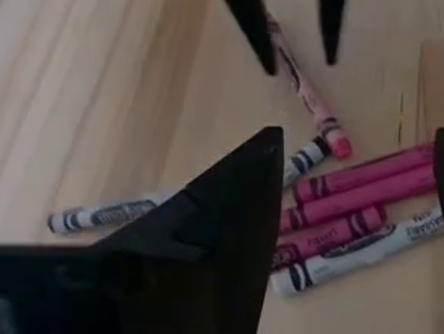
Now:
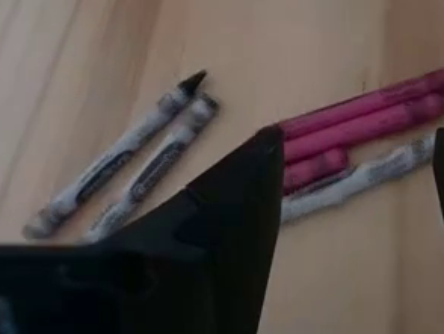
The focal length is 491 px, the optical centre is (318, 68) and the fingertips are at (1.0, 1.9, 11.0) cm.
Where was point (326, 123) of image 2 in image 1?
[364, 180]
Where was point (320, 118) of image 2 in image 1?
[358, 175]
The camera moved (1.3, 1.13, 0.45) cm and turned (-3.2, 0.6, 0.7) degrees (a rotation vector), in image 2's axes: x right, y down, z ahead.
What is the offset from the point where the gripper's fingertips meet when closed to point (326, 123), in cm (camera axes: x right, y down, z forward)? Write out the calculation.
In image 1: (364, 180)
Lens distortion: small
With the camera's turn undone = (364, 180) rotated by (3.2, -0.6, -0.7) degrees = (360, 151)
Disparity in x = 360 - 326 = 34 px
Pixels from centre = 360 - 318 = 42 px
Depth = (focal length * move right - pixels from centre * move ahead) / disparity = (491 * 1.3 - 42 * 0.45) / 34 = (638.3 - 18.9) / 34 = 619.4 / 34 = 18.2 cm
Right of the camera = (x - centre x) * depth / focal length = (326 - 318) * 18.2 / 491 = 0.3 cm
Down from the camera = (y - centre y) * depth / focal length = (123 - 68) * 18.2 / 491 = 2.0 cm
From the fingertips = (right, down, depth) - fingertips = (0.3, 2.0, 18.2) - (1.0, 1.9, 11.0) = (-0.7, 0.1, 7.2) cm
If I closed now, would that point be between the fingertips? no
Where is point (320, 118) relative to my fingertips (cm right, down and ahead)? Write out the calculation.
In image 1: (358, 175)
Lens distortion: small
With the camera's turn undone = (358, 175) rotated by (3.2, -0.6, -0.7) degrees = (354, 146)
Disparity in x = 354 - 320 = 34 px
Pixels from centre = 354 - 318 = 36 px
Depth = (focal length * move right - pixels from centre * move ahead) / disparity = (491 * 1.3 - 36 * 0.45) / 34 = (638.3 - 16.2) / 34 = 622.1 / 34 = 18.3 cm
Right of the camera = (x - centre x) * depth / focal length = (320 - 318) * 18.3 / 491 = 0.1 cm
Down from the camera = (y - centre y) * depth / focal length = (118 - 68) * 18.3 / 491 = 1.9 cm
From the fingertips = (right, down, depth) - fingertips = (0.1, 1.9, 18.3) - (1.0, 1.9, 11.0) = (-0.9, 0.0, 7.3) cm
If I closed now, would that point be between the fingertips? no
